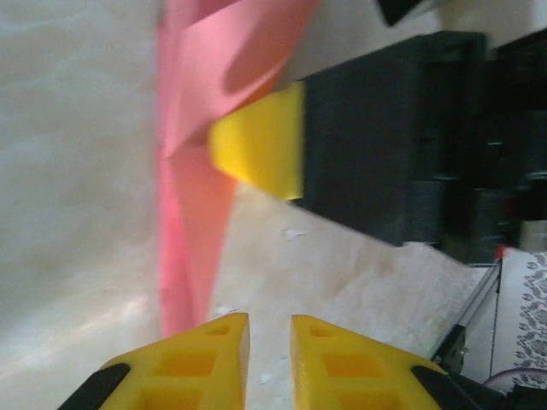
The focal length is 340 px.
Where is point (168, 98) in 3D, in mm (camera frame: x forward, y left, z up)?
(117, 34, 38)

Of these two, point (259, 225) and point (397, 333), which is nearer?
point (259, 225)

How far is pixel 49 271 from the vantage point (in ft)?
0.33

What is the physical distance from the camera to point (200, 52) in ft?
0.39

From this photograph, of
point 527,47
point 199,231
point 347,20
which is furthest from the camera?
point 347,20

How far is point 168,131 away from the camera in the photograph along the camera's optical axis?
0.12 metres

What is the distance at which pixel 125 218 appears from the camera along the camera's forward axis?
0.12 metres

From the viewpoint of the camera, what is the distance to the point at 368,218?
0.10 meters

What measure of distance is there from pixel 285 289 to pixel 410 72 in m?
0.12

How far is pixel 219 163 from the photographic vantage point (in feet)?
0.39

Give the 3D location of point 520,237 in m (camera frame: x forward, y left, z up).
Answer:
(0.092, -0.070, -0.008)

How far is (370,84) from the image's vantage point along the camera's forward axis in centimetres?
9.2

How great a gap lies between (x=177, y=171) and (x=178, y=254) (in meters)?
0.03

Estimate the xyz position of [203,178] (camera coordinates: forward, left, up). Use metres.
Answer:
(0.130, 0.025, 0.012)

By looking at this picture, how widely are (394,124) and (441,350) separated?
0.40 meters

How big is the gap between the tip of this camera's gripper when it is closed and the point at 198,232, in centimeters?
5.4

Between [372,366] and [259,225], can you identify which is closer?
[372,366]

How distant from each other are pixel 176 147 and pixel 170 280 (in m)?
0.05

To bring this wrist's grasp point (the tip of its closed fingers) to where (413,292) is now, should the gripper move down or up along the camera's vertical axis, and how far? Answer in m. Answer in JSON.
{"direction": "down", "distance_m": 0.045}

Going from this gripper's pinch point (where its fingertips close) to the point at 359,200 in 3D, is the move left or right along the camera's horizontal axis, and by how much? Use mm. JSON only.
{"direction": "right", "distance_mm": 26}

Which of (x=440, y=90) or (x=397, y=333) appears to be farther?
(x=397, y=333)

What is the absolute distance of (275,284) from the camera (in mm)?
174

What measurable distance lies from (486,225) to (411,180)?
0.02 metres

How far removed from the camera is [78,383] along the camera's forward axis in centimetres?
11.1

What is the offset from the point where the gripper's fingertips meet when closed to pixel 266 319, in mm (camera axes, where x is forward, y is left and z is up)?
(79, 2, -23)

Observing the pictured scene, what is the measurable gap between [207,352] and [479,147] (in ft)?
0.30

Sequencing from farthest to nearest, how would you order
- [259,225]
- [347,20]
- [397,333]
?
[397,333] > [347,20] > [259,225]
